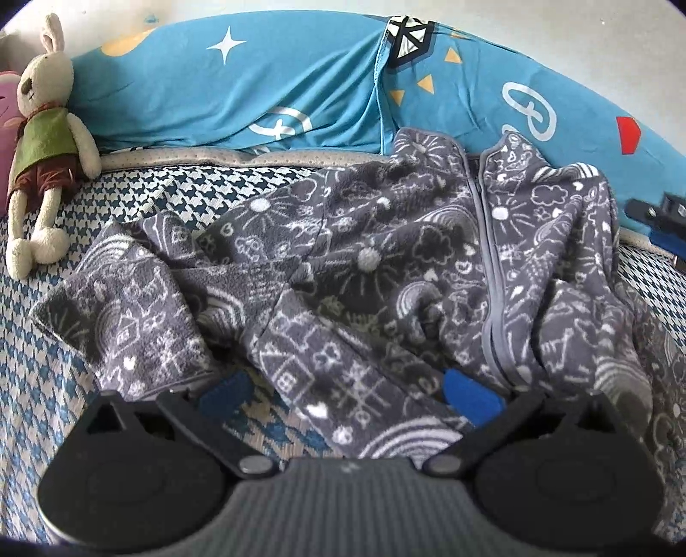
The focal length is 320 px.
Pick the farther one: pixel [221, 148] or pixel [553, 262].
Pixel [221, 148]
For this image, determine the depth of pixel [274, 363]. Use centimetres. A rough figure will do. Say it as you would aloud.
Seventeen centimetres
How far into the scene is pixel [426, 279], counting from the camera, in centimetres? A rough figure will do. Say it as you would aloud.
Twenty-two centimetres
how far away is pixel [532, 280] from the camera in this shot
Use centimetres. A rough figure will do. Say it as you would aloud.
Eighteen centimetres
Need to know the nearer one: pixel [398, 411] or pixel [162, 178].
Pixel [398, 411]
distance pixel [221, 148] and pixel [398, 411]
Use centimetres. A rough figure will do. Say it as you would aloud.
Thirty-two centimetres
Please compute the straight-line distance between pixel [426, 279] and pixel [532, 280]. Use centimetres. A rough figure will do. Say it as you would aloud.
Seven centimetres
